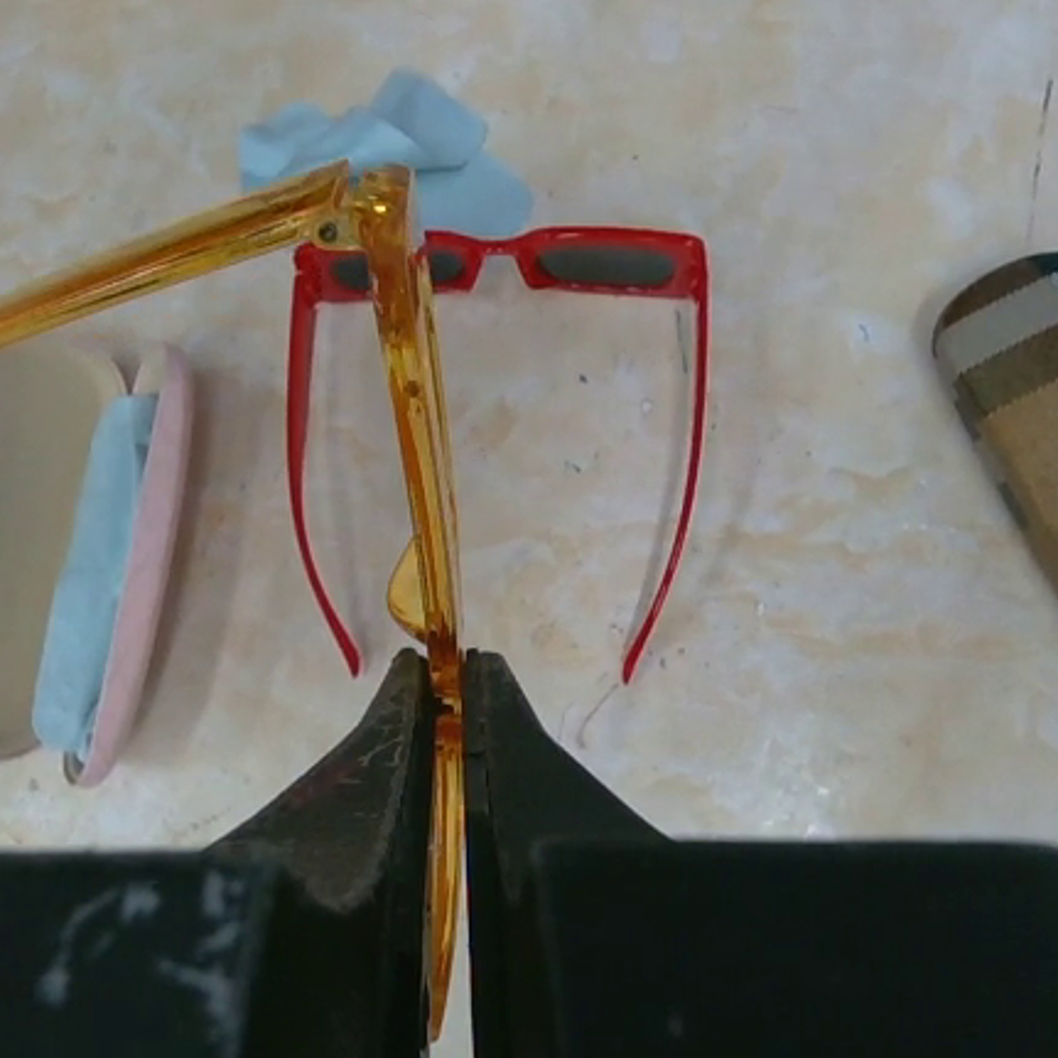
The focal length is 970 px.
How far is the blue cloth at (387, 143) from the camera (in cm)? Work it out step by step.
Real size ≈ 10.2 cm
Opposite edges: (272, 118), (509, 170)
Size in pixels = √((509 − 272)² + (170 − 118)²) = 243 px
Distance = focal length × real size / size in pixels = 970 × 10.2 / 243 = 40.7 cm
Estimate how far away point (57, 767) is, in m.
0.367
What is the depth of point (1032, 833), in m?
0.319
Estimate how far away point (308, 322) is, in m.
0.358
